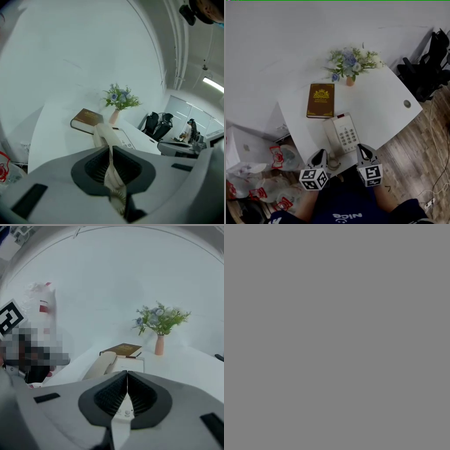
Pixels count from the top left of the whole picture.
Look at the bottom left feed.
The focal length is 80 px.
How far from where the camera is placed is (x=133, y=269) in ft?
1.598

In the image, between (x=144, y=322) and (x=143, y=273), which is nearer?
(x=144, y=322)

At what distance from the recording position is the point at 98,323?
2.061 ft

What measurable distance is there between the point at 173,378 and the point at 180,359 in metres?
0.206

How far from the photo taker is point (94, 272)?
552mm

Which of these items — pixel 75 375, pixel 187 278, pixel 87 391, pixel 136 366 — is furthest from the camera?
pixel 187 278

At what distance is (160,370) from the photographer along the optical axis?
280 mm

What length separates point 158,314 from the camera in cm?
33.0

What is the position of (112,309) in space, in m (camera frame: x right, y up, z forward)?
(0.000, 0.224, 0.587)

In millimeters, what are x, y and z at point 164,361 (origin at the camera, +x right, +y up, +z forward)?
(282, -132, 348)

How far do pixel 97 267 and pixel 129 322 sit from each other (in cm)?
57.9

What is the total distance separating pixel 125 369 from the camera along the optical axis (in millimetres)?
233

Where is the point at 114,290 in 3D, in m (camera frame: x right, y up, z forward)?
(0.005, 0.380, 0.555)

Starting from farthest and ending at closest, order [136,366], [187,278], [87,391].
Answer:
[187,278] → [136,366] → [87,391]

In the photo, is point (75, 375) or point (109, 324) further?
point (109, 324)

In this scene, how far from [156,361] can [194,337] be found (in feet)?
1.862

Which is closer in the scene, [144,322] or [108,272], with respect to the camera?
[144,322]

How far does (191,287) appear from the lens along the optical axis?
1.294ft

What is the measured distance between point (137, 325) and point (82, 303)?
1.668ft

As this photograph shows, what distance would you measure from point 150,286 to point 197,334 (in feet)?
2.129

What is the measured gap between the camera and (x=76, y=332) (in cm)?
68.3

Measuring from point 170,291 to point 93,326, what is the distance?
718mm

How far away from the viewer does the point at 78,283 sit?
1.963 feet
